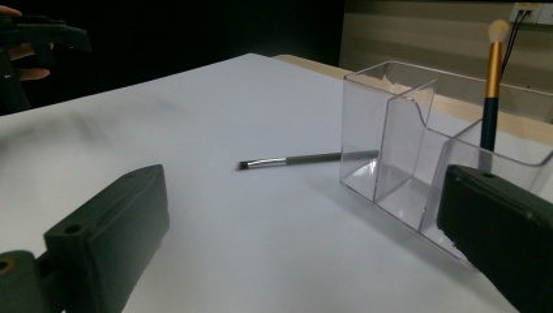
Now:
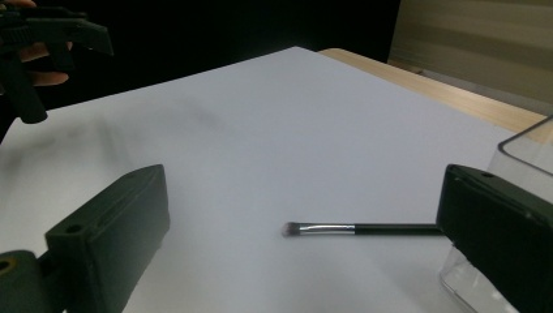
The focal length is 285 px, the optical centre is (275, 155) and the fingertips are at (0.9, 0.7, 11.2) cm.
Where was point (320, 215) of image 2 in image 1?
[263, 156]
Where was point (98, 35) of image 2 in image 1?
[78, 37]
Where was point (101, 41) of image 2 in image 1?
[80, 41]
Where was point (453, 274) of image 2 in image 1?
[348, 177]
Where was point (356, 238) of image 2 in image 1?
[288, 166]
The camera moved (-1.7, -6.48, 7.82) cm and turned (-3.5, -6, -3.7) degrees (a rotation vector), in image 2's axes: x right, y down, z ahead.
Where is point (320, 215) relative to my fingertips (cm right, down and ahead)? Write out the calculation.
Same point in image 1: (263, 156)
Lens distortion: small
Corrected for the turn = (263, 156) rotated by (3.5, 6, 3.7) degrees = (293, 139)
Disparity in y = 139 - 215 = -76 px
Pixels from centre = 139 - 155 = -16 px
Depth = (focal length * move down - pixels from centre * move ahead) / disparity = (285 * (-6.48) - (-16) * 7.82) / (-76) = (-1846.8 - (-125.12)) / (-76) = -1721.68 / (-76) = 22.7 cm
Right of the camera = (x - centre x) * depth / focal length = (320 - 275) * 22.7 / 285 = 3.6 cm
Down from the camera = (y - centre y) * depth / focal length = (215 - 155) * 22.7 / 285 = 4.8 cm
Offset = (right, down, depth) - fingertips = (3.6, 4.8, 22.7) - (0.9, 0.7, 11.2) = (2.7, 4.1, 11.5) cm
Is that point where the fingertips would close? no
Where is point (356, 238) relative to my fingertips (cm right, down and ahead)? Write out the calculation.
Same point in image 1: (288, 166)
Lens distortion: small
Corrected for the turn = (288, 166) rotated by (3.5, 6, 3.7) degrees = (318, 150)
Disparity in y = 150 - 238 = -88 px
Pixels from centre = 150 - 155 = -5 px
Depth = (focal length * move down - pixels from centre * move ahead) / disparity = (285 * (-6.48) - (-5) * 7.82) / (-88) = (-1846.8 - (-39.1)) / (-88) = -1807.7 / (-88) = 20.5 cm
Right of the camera = (x - centre x) * depth / focal length = (356 - 275) * 20.5 / 285 = 5.8 cm
Down from the camera = (y - centre y) * depth / focal length = (238 - 155) * 20.5 / 285 = 6.0 cm
Offset = (right, down, depth) - fingertips = (5.8, 6.0, 20.5) - (0.9, 0.7, 11.2) = (4.9, 5.3, 9.3) cm
Is that point where the fingertips would close? no
